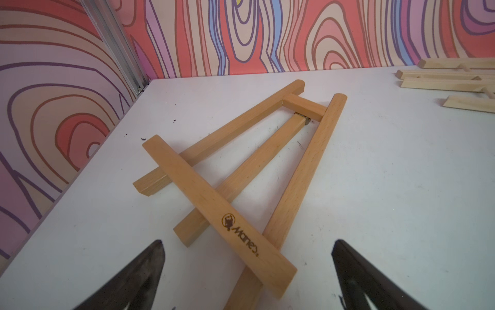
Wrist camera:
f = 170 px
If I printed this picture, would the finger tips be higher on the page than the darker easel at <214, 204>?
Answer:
No.
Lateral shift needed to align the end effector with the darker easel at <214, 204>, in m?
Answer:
Left by 0.029 m.
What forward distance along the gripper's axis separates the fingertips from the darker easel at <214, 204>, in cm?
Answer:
Approximately 4.9 cm.
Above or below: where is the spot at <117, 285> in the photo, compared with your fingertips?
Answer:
Below.
